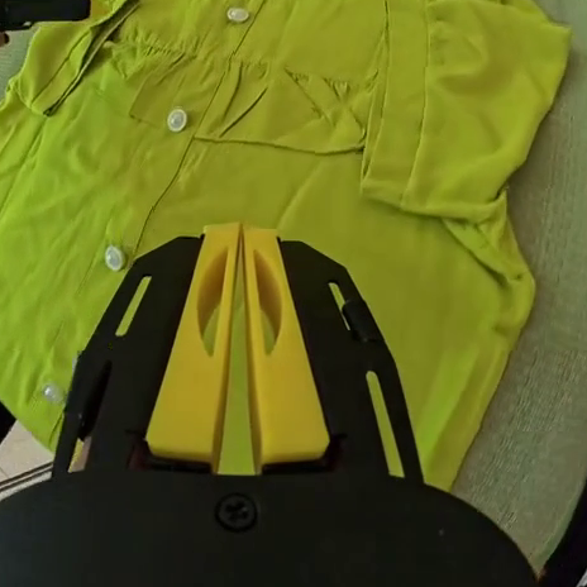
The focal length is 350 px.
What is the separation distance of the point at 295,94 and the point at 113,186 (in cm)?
16.1

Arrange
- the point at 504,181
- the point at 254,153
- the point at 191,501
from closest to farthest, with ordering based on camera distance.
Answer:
the point at 191,501 < the point at 504,181 < the point at 254,153

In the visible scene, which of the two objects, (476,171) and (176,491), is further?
(476,171)

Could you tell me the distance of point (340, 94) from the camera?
230 mm

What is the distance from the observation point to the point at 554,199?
0.209 meters

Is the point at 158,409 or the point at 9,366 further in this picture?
the point at 9,366

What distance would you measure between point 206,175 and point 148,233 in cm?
6.1

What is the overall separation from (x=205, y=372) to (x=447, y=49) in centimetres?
26.7

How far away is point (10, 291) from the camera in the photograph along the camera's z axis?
0.252 m

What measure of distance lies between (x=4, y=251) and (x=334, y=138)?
31.1 centimetres

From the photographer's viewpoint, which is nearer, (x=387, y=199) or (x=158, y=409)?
(x=158, y=409)

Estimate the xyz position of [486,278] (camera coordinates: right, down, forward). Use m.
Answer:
(0.121, -0.006, 0.207)

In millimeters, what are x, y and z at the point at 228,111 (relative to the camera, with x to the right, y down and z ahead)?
(-47, -137, 241)

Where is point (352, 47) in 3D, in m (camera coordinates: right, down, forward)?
(0.052, -0.187, 0.232)

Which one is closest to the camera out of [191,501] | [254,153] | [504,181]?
[191,501]

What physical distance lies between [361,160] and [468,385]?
6.24 inches

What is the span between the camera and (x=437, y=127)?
0.693ft

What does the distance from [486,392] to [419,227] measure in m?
0.113

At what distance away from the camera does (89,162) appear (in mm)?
255

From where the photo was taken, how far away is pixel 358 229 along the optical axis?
0.738ft

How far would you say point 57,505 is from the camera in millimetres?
43

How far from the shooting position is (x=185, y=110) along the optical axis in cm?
24.5

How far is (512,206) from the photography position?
0.213 meters
